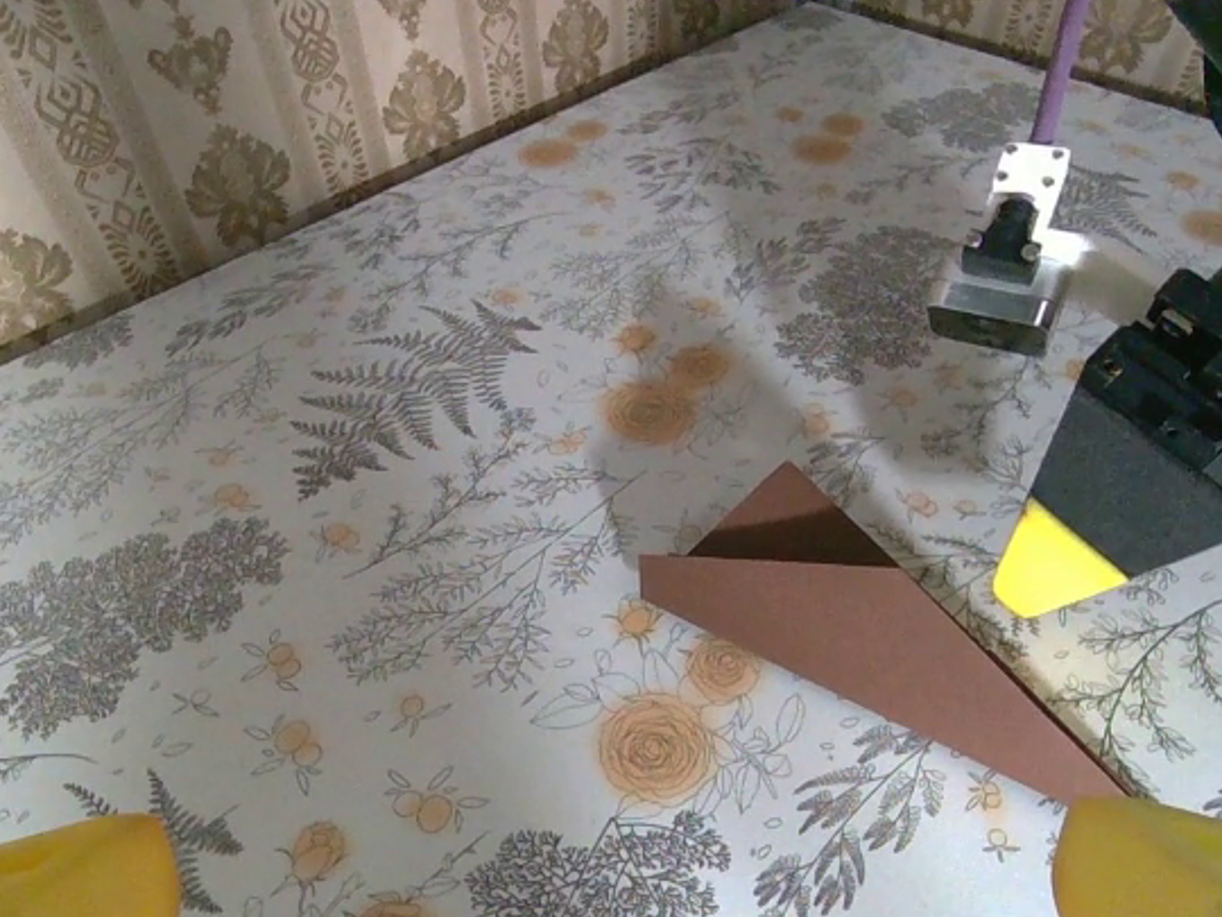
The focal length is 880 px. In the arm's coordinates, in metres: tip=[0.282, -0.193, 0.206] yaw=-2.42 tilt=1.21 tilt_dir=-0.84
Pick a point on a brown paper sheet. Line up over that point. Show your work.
Brown paper sheet: pixel (786, 583)
Going straight down, the gripper lands: below the image
Gap right in the image: about 0.056 m
Gap up in the image: about 0.156 m
Image right, in the arm's axes = (cos(yaw), sin(yaw)) = (cos(-2.42), sin(-2.42)) = (-0.751, -0.661)
Image up, in the arm's axes = (-sin(yaw), cos(yaw)) = (0.661, -0.751)
Move = gap right * image right + gap up * image up = 0.056 * (-0.751, -0.661) + 0.156 * (0.661, -0.751) = (0.061, -0.154) m
Target = tip + move = (0.282, -0.193) + (0.061, -0.154) = (0.343, -0.347) m
Distance to move = sqrt(0.061^2 + (-0.154)^2) = 0.166 m
Lined up before the move (within 0.02 m)? 0.166 >= 0.02, so no
